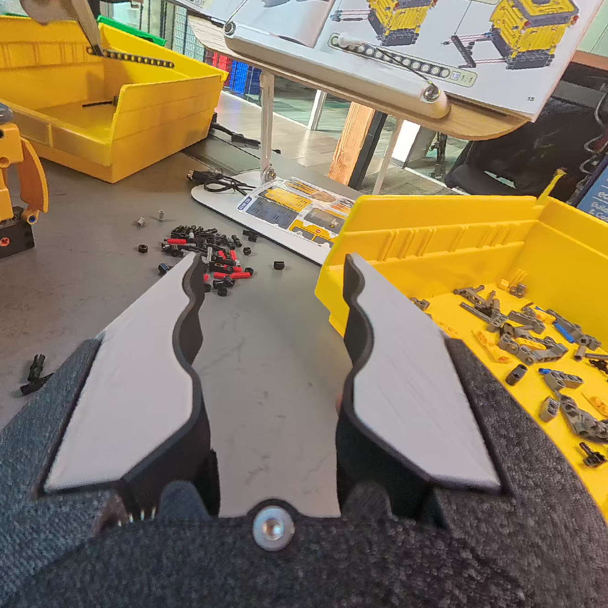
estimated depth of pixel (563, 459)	3 inches
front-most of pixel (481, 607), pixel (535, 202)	Pixel (481, 607)
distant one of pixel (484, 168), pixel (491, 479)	Pixel (484, 168)
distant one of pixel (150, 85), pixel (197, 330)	Pixel (150, 85)
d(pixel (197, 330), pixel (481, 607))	3 inches
